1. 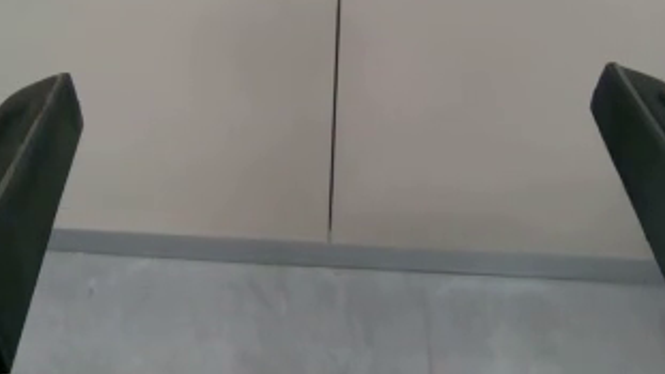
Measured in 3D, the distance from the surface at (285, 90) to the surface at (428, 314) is 0.365 meters.
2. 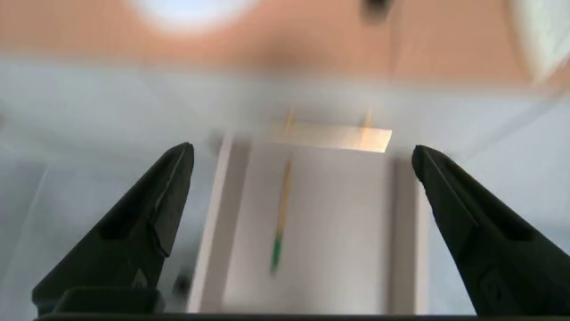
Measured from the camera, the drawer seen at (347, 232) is 0.585 meters away.
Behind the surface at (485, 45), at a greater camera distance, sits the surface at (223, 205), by 0.267 meters.
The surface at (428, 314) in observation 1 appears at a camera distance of 0.866 meters.
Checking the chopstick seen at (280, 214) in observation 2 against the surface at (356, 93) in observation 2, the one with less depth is the surface at (356, 93) in observation 2.
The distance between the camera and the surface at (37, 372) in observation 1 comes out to 0.781 meters.
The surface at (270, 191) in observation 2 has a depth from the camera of 0.617 meters.
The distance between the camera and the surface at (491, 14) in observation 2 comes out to 0.237 meters.
